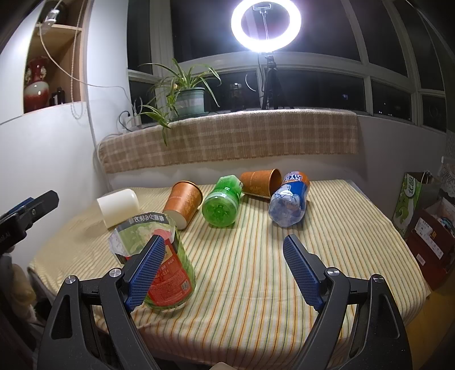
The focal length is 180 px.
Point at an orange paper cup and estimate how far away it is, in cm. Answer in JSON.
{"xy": [185, 198], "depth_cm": 32.6}
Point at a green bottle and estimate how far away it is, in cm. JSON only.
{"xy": [220, 206], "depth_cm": 30.0}
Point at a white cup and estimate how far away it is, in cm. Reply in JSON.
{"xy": [121, 206], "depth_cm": 35.0}
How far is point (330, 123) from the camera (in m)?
0.407
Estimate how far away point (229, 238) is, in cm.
29.0
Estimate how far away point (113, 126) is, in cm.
65.4
